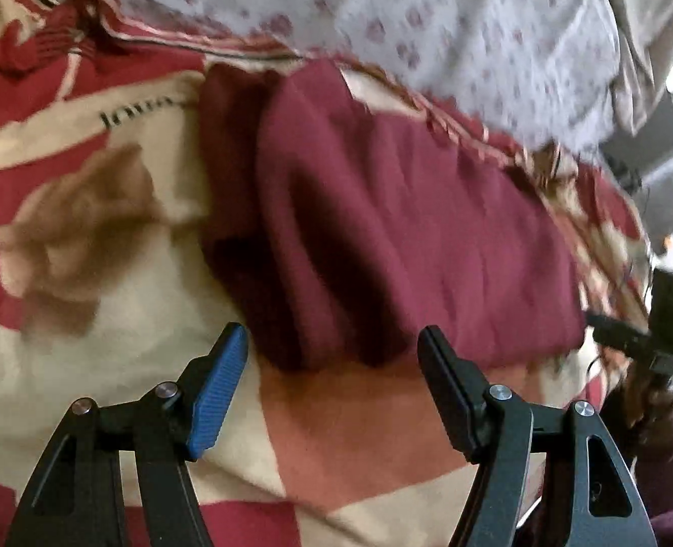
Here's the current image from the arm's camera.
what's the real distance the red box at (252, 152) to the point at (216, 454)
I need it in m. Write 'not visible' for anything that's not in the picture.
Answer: not visible
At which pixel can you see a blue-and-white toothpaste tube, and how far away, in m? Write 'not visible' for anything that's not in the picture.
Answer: not visible
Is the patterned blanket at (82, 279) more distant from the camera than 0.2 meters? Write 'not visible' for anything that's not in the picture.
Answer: No
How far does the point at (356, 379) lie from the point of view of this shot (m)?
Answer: Looks like 0.154 meters.
